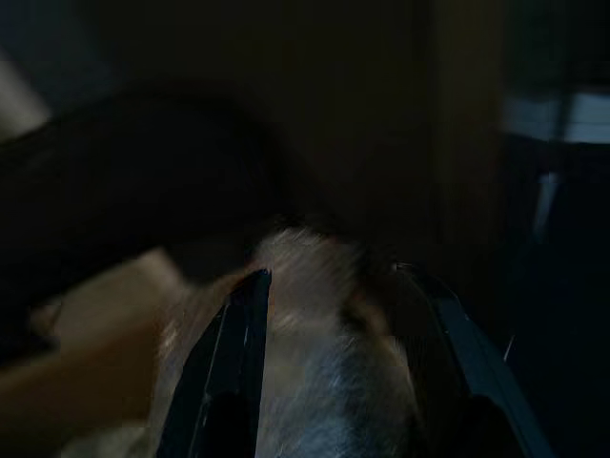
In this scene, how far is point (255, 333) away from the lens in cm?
8.3

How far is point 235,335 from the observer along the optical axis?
79 mm

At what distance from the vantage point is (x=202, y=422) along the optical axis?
0.067m

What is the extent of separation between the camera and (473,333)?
0.076m

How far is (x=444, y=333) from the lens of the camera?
0.250 ft

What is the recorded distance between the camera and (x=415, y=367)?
0.092 meters

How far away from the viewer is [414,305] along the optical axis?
0.093 meters

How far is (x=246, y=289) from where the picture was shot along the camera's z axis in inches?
3.71
